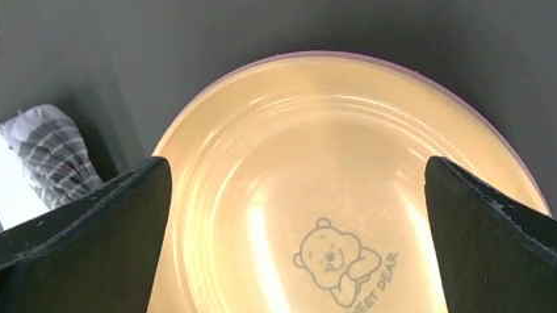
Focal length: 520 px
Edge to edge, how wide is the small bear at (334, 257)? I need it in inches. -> About 1.3 inches across.
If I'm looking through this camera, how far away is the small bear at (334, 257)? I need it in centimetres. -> Around 24.3 centimetres.
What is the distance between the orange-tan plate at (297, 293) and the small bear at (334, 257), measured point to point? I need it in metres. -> I'd say 0.029 metres.
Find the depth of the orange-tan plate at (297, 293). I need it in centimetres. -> The depth is 25.2 centimetres.
